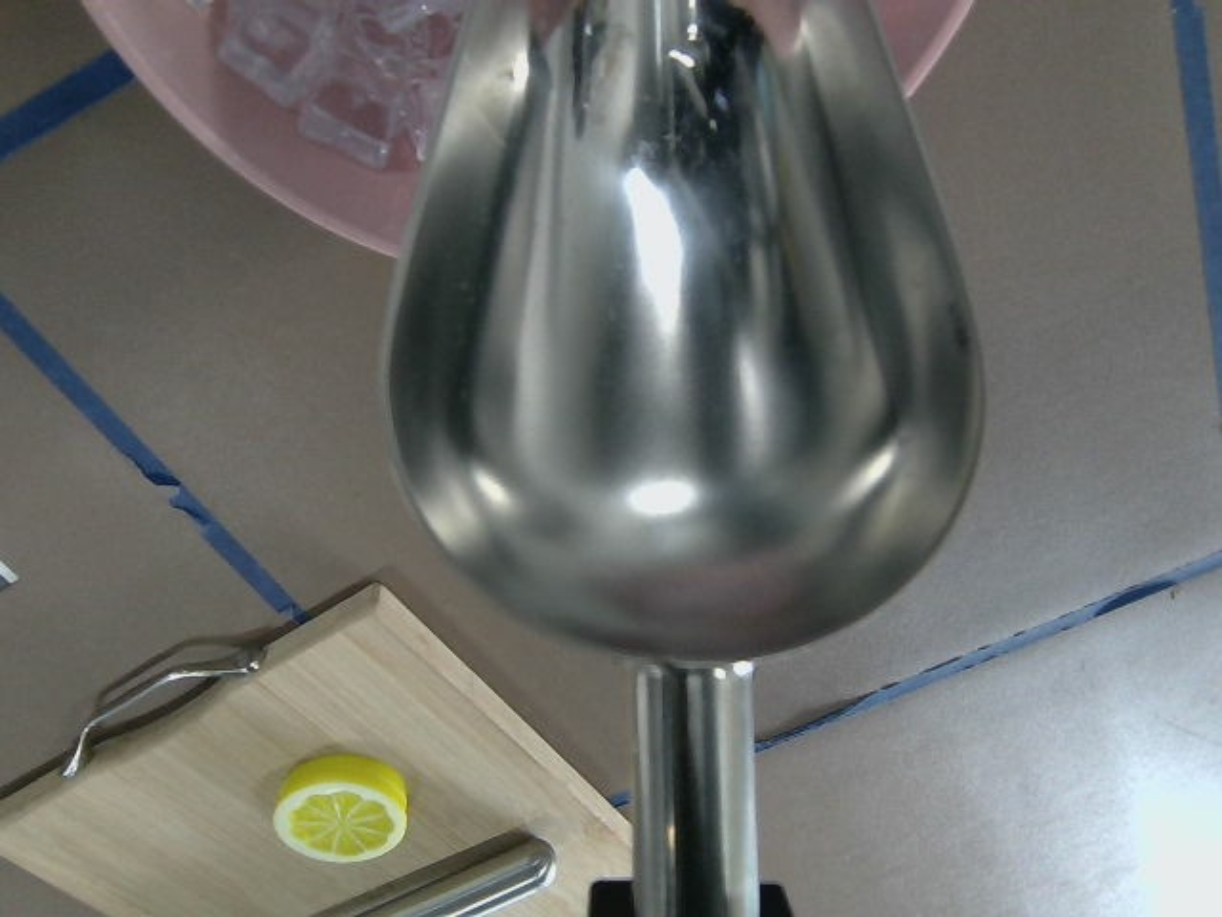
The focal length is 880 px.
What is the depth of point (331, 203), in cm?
20.4
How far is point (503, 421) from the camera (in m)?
0.095
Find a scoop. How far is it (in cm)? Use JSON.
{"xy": [684, 367], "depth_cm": 9.0}
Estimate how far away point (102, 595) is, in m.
0.367
